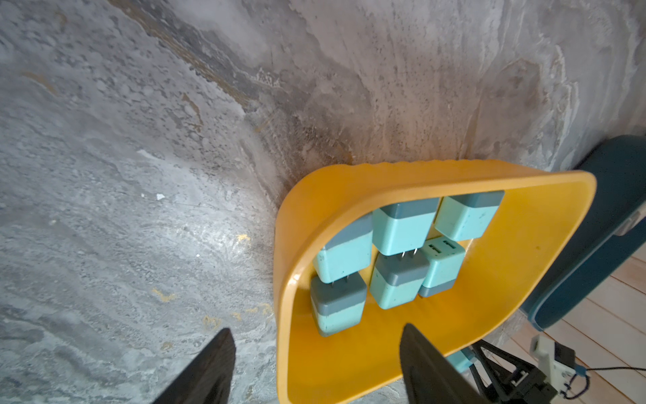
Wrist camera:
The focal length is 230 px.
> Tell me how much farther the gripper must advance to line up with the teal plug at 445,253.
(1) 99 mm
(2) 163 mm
1
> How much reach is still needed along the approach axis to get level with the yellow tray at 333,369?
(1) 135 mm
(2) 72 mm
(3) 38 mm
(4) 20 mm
3
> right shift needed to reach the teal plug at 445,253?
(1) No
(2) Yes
2
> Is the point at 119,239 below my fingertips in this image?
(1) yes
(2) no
2
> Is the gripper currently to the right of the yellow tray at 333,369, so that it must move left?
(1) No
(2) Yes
1
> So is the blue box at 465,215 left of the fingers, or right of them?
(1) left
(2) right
2
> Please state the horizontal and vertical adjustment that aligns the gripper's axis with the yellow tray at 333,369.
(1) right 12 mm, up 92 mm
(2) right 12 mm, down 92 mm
2
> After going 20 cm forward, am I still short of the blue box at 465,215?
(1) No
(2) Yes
1
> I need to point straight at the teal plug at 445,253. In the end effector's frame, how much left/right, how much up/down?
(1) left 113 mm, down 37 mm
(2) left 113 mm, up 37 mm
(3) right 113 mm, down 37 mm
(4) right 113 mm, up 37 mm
3
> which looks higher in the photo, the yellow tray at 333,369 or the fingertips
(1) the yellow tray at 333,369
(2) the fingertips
2
